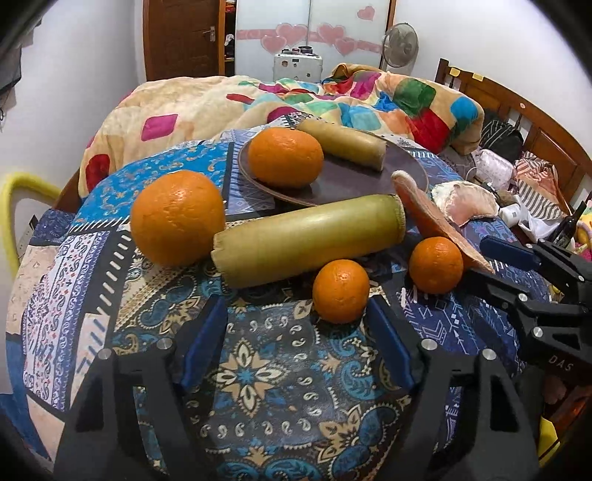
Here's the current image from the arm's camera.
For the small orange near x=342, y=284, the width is 3 centimetres.
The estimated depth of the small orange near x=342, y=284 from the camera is 10 centimetres.
